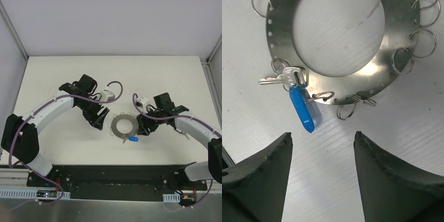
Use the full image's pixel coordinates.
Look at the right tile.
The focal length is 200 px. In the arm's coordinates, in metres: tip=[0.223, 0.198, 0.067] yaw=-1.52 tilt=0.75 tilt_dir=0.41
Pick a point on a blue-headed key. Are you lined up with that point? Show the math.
Blue-headed key: pixel (301, 109)
Where the gripper would land if lowered straight down: (340, 120)
Gap right in the image ≈ -0.036 m
Gap up in the image ≈ 0.012 m
Image right, in the arm's axes = (cos(yaw), sin(yaw)) = (cos(-1.52), sin(-1.52)) = (0.051, -0.999)
Image up, in the arm's axes = (-sin(yaw), cos(yaw)) = (0.999, 0.051)
Move = gap right * image right + gap up * image up = -0.036 * (0.051, -0.999) + 0.012 * (0.999, 0.051) = (0.010, 0.037) m
New position = tip + move = (0.223, 0.198) + (0.010, 0.037) = (0.233, 0.235) m
Distance to move = sqrt(0.010^2 + 0.037^2) = 0.038 m
Lined up (within 0.02 m)? 0.038 >= 0.02, so no
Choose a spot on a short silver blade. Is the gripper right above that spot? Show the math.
Short silver blade: pixel (272, 81)
Where the gripper would land if lowered straight down: (340, 120)
Gap right in the image ≈ -0.074 m
Gap up in the image ≈ 0.038 m
Image right, in the arm's axes = (cos(yaw), sin(yaw)) = (cos(-1.52), sin(-1.52)) = (0.051, -0.999)
Image up, in the arm's axes = (-sin(yaw), cos(yaw)) = (0.999, 0.051)
Move = gap right * image right + gap up * image up = -0.074 * (0.051, -0.999) + 0.038 * (0.999, 0.051) = (0.034, 0.076) m
New position = tip + move = (0.223, 0.198) + (0.034, 0.076) = (0.257, 0.274) m
Distance to move = sqrt(0.034^2 + 0.076^2) = 0.083 m
Lined up (within 0.02 m)? 0.083 >= 0.02, so no
